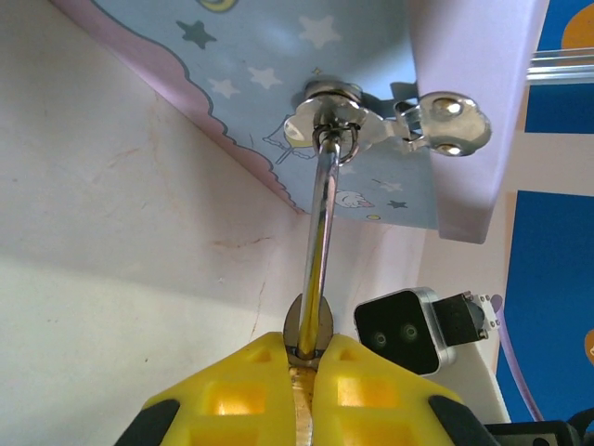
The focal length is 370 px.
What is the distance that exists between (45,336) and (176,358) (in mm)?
40

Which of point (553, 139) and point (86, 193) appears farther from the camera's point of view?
point (553, 139)

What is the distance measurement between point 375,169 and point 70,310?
0.264 feet

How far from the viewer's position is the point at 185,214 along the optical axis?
0.10 m

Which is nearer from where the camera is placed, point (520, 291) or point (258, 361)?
point (258, 361)

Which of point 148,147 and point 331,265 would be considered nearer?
point 148,147

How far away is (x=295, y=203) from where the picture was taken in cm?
14.8

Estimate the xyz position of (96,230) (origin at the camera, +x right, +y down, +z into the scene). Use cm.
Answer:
(-4.3, 0.2, 7.7)

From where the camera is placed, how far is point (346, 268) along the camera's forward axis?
0.771 feet

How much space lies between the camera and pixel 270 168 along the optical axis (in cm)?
11.7

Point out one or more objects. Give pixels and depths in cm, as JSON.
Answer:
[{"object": "shackle", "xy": [321, 223], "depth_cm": 7.4}]

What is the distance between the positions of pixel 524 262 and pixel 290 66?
634mm

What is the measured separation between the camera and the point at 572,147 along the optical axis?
1.994 feet

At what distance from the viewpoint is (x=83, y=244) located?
0.07 m

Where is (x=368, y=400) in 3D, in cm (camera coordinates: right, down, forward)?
(1.4, 3.6, 7.2)

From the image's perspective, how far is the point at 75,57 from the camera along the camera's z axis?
0.224 feet

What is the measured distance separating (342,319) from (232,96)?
19.1cm

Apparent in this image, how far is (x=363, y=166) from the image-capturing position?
0.10m
